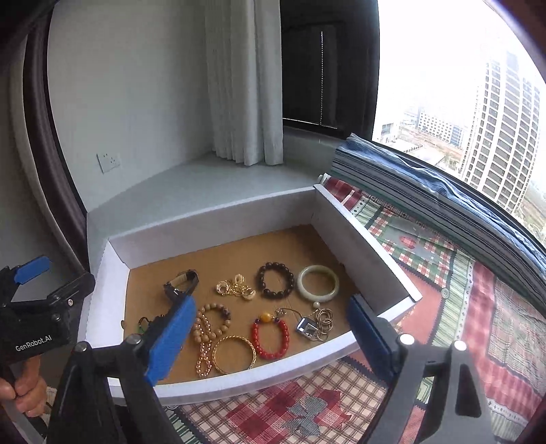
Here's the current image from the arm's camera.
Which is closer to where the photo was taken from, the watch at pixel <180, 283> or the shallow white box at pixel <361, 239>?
The shallow white box
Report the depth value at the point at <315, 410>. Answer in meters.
Around 0.211m
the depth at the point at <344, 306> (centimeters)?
Around 33.5cm
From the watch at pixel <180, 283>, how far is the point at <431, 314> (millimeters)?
Around 501mm
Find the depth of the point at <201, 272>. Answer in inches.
Around 15.8in
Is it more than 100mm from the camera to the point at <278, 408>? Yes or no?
Yes
